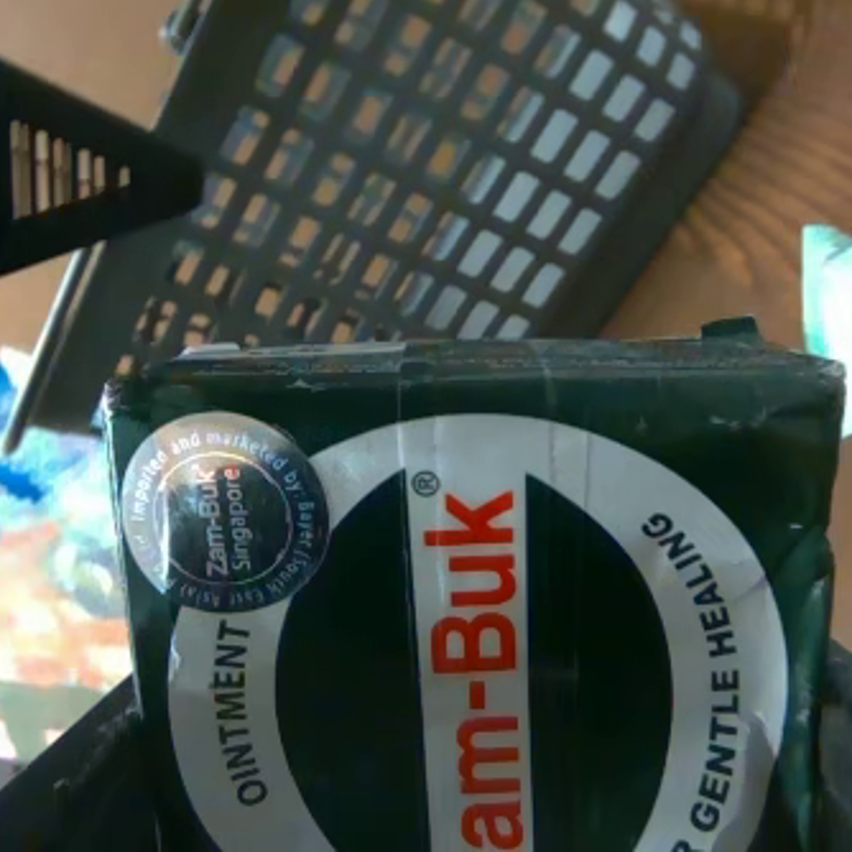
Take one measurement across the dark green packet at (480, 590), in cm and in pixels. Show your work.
Real span ≈ 6.2 cm
Edge pixels: (129, 598), (831, 584)
Span in the image = √((831 - 129)² + (598 - 584)²) = 702 px
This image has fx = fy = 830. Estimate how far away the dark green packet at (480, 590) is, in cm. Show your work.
Distance = focal length · real span / span in the image = 830 · 6.2 / 702 = 7.3 cm
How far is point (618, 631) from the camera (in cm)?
7.3
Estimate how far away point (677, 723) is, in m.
0.075
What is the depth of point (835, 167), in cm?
37.9
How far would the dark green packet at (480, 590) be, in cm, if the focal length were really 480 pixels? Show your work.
Distance = focal length · real span / span in the image = 480 · 6.2 / 702 = 4.2 cm
